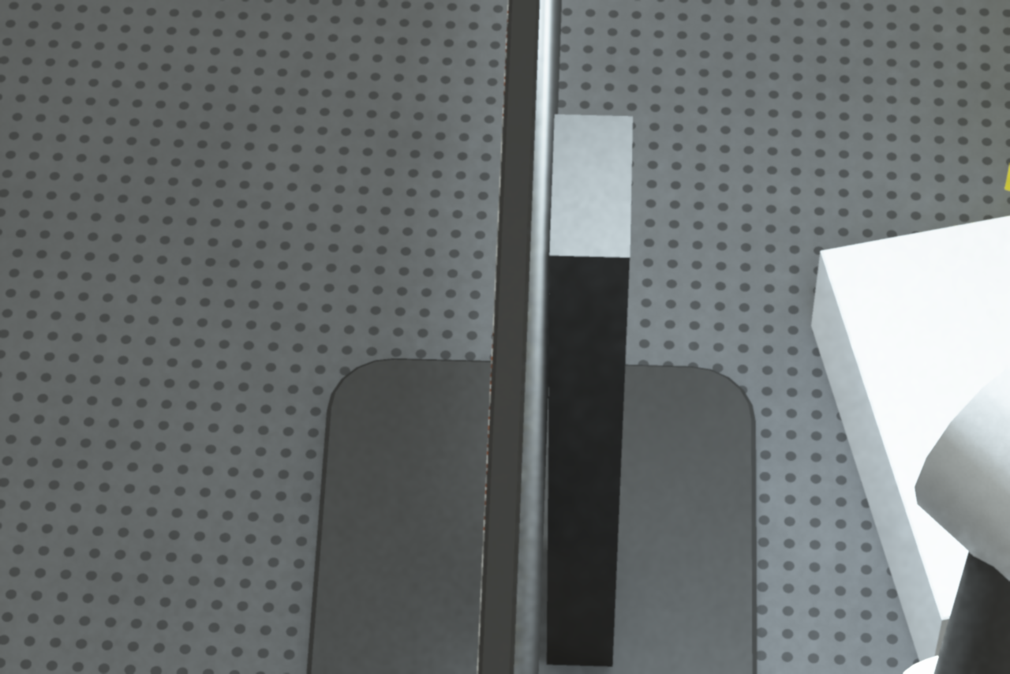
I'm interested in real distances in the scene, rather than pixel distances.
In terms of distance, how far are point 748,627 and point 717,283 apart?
166 mm

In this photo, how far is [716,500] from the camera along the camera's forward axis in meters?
1.33

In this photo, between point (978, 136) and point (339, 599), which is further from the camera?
point (978, 136)

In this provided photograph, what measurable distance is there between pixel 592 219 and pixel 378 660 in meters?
0.28

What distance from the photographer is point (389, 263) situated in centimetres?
140.3

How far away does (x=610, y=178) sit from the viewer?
3.542 ft

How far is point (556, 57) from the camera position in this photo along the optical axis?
4.025 feet

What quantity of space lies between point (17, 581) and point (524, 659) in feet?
1.56

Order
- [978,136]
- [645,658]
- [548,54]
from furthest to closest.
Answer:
1. [978,136]
2. [645,658]
3. [548,54]

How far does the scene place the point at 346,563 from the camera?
131.3cm

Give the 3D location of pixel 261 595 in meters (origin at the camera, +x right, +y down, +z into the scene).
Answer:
(-0.094, 0.100, 1.317)

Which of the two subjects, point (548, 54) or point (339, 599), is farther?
point (339, 599)

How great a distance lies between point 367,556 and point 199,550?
2.65 inches

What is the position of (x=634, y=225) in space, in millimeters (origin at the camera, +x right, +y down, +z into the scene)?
(54, -46, 1413)

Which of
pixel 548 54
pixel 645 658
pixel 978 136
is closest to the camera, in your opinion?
pixel 548 54

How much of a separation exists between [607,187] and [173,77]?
422mm

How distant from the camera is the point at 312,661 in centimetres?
129.0

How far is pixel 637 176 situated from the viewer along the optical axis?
1427mm

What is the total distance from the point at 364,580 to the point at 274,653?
0.04 m

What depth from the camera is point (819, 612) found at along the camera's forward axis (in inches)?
51.63

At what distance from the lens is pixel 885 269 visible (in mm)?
1333

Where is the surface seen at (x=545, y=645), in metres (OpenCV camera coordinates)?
(0.015, 0.117, 1.293)

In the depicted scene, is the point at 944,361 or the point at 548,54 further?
the point at 944,361
